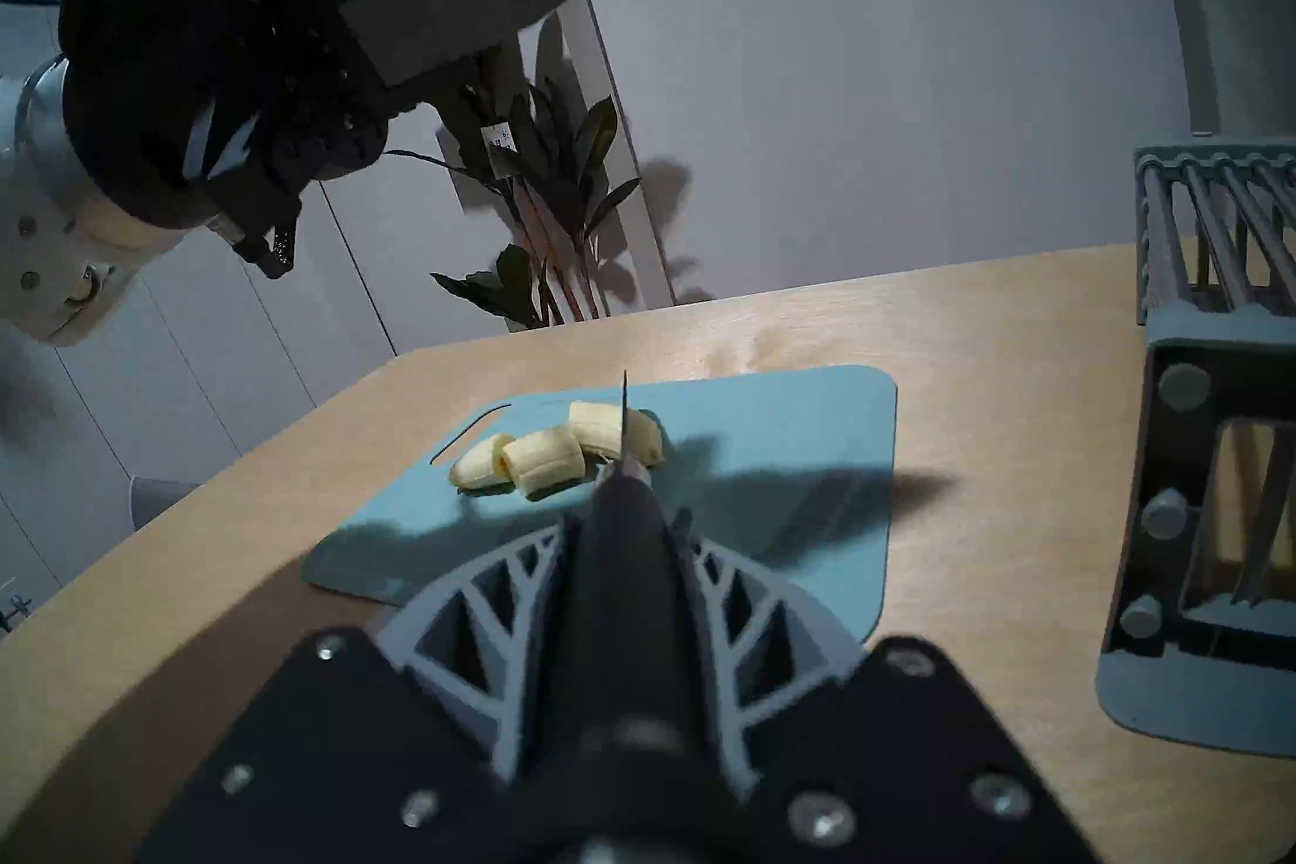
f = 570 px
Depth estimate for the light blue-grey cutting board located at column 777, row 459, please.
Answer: 25.2cm
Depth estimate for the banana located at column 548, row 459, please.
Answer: 26.1cm
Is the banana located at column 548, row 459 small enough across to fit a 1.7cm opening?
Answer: No
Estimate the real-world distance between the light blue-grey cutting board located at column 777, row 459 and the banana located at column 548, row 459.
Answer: 10.3cm
